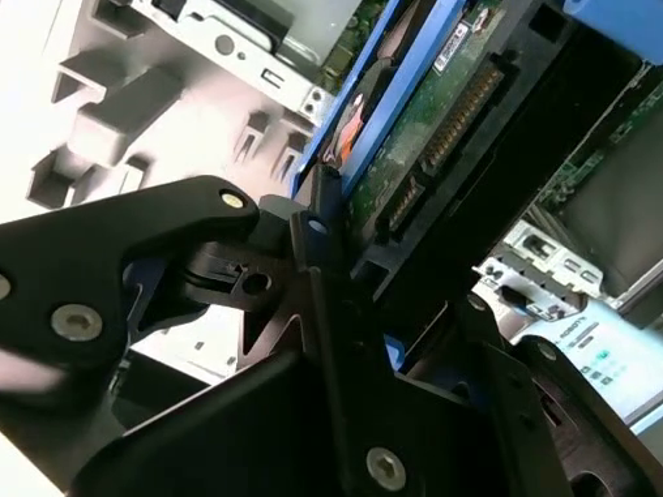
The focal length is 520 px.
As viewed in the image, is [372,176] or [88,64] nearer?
[372,176]

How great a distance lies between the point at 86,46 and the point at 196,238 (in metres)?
0.375

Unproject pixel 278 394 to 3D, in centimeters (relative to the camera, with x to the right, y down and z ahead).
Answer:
(-0.8, 2.2, 7.7)

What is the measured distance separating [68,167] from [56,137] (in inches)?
1.06

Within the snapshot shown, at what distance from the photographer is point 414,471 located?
6.8cm

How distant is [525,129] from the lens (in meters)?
0.103

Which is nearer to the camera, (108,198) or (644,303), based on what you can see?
(108,198)

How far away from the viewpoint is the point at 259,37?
24.3cm

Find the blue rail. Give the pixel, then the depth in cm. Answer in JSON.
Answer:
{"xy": [398, 101], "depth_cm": 13.7}

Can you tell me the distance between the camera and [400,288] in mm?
121

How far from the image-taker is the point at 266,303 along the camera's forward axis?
11.4cm

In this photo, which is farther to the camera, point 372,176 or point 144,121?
point 144,121

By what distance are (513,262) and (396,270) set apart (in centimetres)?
25.8

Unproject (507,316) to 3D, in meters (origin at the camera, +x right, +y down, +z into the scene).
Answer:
(0.181, 0.070, 0.530)

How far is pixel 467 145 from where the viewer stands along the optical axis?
0.351 ft

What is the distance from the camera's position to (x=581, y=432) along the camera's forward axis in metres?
0.105

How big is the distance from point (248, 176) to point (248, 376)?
1.274ft

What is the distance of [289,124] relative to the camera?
1.392 ft
